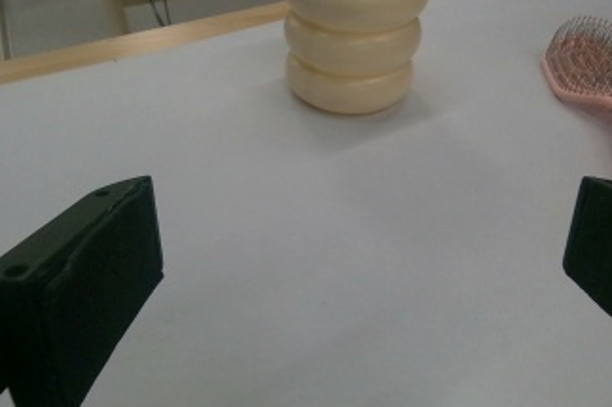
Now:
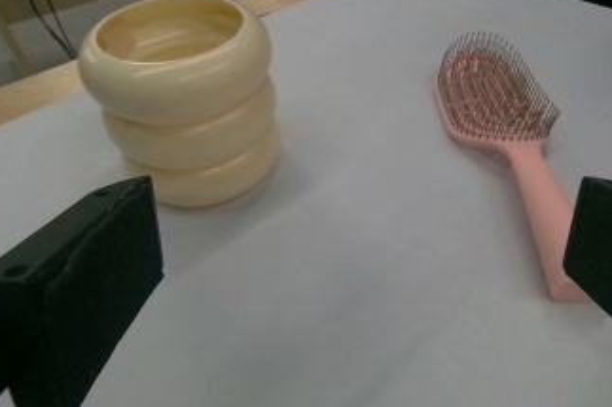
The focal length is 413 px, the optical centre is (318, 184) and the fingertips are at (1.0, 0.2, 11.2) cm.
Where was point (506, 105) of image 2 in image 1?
out of view
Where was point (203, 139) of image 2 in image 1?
[361, 50]
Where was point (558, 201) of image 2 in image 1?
out of view
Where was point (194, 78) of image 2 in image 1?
out of view
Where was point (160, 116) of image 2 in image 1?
[336, 21]
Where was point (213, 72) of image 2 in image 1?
out of view
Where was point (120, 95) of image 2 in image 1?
out of view
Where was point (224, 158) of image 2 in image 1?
[373, 71]
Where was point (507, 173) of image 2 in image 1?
out of view
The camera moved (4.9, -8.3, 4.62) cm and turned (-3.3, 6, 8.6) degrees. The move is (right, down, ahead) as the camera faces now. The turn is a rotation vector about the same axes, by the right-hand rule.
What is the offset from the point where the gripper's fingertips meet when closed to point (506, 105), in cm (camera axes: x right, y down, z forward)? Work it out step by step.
Match in image 1: out of view, so can't triangulate
Depth: about 31.2 cm
Right of the camera = (x - centre x) * depth / focal length = (506 - 318) * 31.2 / 413 = 14.2 cm
Down from the camera = (y - centre y) * depth / focal length = (105 - 184) * 31.2 / 413 = -6.0 cm
From the fingertips = (right, down, depth) - fingertips = (14.2, -6.0, 31.2) - (1.0, 0.2, 11.2) = (13.2, -6.2, 20.0) cm
Between the fingers? no
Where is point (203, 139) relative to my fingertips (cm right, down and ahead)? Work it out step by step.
Match in image 1: (361, 50)
Lens distortion: small
Corrected for the turn = (361, 50) rotated by (3.3, -6, -8.6) degrees = (296, 22)
Parallax in y = 22 - 139 = -117 px
Pixels from centre = 22 - 184 = -162 px
Depth = (focal length * move down - pixels from centre * move ahead) / parallax = (413 * (-8.3) - (-162) * 4.62) / (-117) = (-3427.9 - (-748.44)) / (-117) = -2679.46 / (-117) = 22.9 cm
Right of the camera = (x - centre x) * depth / focal length = (203 - 318) * 22.9 / 413 = -6.4 cm
Down from the camera = (y - centre y) * depth / focal length = (139 - 184) * 22.9 / 413 = -2.5 cm
From the fingertips = (right, down, depth) - fingertips = (-6.4, -2.5, 22.9) - (1.0, 0.2, 11.2) = (-7.4, -2.7, 11.7) cm
Between the fingers? no
